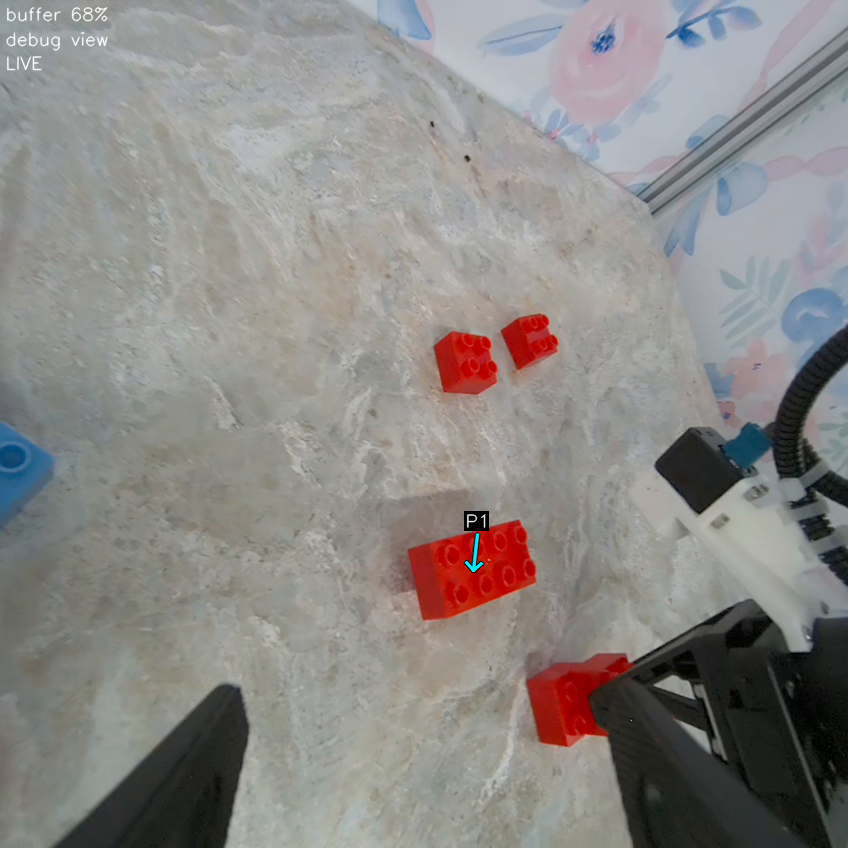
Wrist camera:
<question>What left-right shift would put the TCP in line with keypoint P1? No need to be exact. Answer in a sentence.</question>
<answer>The lateral shift required before the jaws line up with keypoint P1 is 20 millimetres to the right.</answer>
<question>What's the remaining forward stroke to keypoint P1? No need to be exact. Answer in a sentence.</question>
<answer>In the gripper's forward direction, the gap from the tips to keypoint P1 measures 111 millimetres.</answer>
